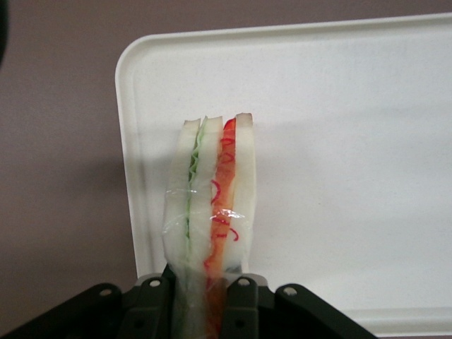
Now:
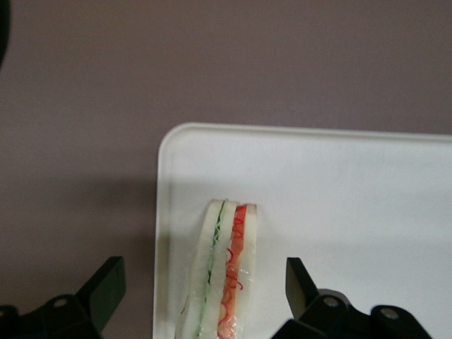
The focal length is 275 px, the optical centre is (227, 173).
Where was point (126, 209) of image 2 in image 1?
[88, 155]
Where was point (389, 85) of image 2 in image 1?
out of view
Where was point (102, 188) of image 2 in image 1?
[55, 133]
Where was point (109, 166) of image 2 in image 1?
[59, 104]
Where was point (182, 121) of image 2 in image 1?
[140, 36]
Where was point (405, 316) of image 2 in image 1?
on the gripper
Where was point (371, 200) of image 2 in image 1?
[391, 112]
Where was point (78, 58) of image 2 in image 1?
out of view
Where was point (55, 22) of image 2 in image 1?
out of view
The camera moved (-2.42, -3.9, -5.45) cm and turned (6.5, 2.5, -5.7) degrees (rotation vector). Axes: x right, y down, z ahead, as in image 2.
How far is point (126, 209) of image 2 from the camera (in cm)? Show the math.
In image 1: (88, 155)
Lens distortion: small
With the camera's turn undone = (88, 155) rotated by (-6.5, -2.5, 5.7) degrees = (74, 172)
Parallax in x = 74 - 126 = -52 px
Pixels from centre = 74 - 227 = -153 px
Depth = (focal length * move right - pixels from centre * move ahead) / parallax = (275 * (-2.42) - (-153) * (-5.45)) / (-52) = (-665.5 - 833.85) / (-52) = -1499.35 / (-52) = 28.8 cm
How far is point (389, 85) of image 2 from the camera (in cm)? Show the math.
In image 1: out of view, so can't triangulate
Estimated depth ~ 28.2 cm
